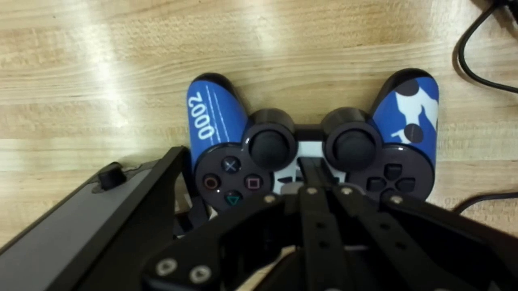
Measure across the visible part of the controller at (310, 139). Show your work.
Physical size ≈ 13.8 cm
Edges: (190, 142), (436, 137)
Apparent size = √((436 - 190)² + (142 - 137)²) = 246 px
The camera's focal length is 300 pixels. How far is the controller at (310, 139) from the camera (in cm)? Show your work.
Distance from the camera = focal length · physical size / apparent size = 300 · 13.8 / 246 = 16.8 cm
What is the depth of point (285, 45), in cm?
19.7
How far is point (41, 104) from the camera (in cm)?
22.4
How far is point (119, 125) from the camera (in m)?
0.222
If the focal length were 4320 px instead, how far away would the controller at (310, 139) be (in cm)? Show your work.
Distance from the camera = focal length · physical size / apparent size = 4320 · 13.8 / 246 = 242.3 cm
